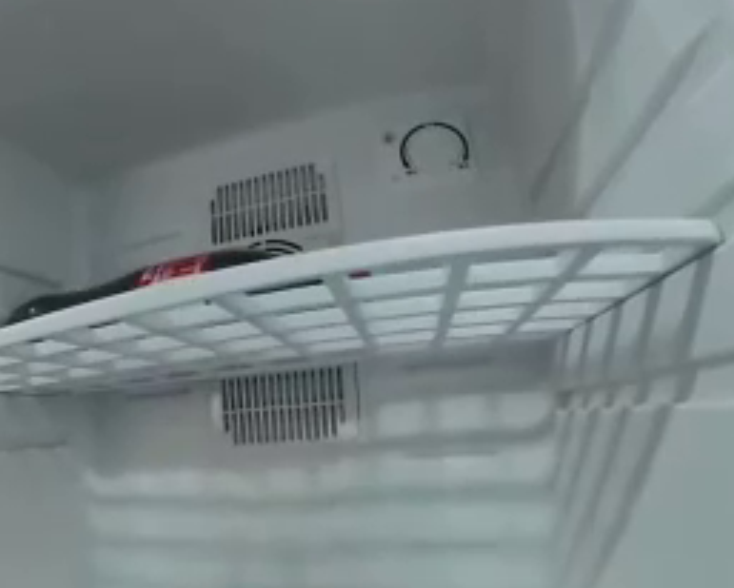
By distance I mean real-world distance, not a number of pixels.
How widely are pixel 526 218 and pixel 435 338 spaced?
0.11m

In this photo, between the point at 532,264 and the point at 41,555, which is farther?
the point at 41,555

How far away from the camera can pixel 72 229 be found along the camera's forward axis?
32.9cm

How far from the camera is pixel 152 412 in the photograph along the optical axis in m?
0.29

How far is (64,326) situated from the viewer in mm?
129

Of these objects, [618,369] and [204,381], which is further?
[204,381]

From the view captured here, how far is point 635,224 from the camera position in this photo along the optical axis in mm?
116

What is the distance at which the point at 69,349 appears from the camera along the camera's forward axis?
15.6 cm

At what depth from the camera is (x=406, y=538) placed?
24.8 cm

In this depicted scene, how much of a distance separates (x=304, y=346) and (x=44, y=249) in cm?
23.9

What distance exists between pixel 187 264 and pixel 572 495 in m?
0.24

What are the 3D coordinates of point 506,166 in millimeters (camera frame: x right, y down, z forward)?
(94, -88, 310)

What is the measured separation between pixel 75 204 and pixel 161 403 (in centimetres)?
19.6

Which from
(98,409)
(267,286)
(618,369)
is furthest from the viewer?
(98,409)

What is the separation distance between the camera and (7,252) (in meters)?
0.26

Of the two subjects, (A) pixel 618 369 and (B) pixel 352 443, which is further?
(B) pixel 352 443

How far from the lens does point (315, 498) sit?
262 mm

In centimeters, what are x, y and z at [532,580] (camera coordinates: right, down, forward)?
(11.5, 16.9, 23.1)

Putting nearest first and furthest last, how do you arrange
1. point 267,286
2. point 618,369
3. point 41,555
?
point 267,286 < point 618,369 < point 41,555

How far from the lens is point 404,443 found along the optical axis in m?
0.27

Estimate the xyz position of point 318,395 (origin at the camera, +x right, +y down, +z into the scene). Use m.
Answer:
(-0.031, 0.066, 0.283)

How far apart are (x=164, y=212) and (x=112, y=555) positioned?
0.28 metres

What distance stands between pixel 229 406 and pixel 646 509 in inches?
9.90
